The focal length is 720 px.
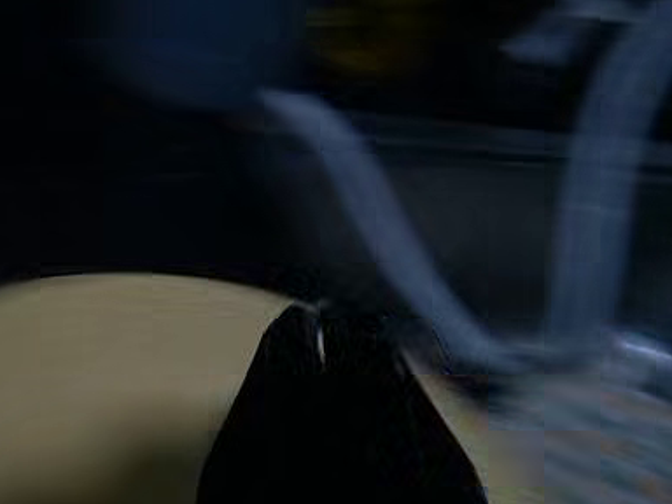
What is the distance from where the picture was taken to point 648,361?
686 mm

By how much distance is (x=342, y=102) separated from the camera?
447 millimetres

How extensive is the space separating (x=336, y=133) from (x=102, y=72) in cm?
14.3

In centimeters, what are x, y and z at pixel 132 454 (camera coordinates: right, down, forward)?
(-5.2, 5.1, 17.7)

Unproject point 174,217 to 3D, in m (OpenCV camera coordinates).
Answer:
(-0.072, -0.015, 0.306)

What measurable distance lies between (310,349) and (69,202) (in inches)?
9.02

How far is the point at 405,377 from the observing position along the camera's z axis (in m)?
0.084

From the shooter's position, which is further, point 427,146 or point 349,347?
point 427,146

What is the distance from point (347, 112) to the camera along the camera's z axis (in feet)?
1.456

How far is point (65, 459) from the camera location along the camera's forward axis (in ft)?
0.566

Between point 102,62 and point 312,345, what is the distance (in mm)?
330

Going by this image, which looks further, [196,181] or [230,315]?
[196,181]

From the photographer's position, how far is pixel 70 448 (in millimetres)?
175

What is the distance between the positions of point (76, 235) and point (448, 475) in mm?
236

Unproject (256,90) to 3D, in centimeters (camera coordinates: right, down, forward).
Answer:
(-4.3, -8.8, 37.8)

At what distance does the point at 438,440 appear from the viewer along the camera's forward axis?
7.6cm

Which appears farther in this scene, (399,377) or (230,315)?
(230,315)

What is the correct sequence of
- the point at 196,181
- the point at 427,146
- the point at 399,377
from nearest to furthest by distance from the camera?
the point at 399,377
the point at 196,181
the point at 427,146

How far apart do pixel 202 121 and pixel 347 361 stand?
0.991ft

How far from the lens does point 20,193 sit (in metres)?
0.281

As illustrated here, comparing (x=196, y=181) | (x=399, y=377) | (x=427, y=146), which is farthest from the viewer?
(x=427, y=146)

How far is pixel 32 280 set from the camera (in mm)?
249

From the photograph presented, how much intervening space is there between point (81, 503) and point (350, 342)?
0.112 m
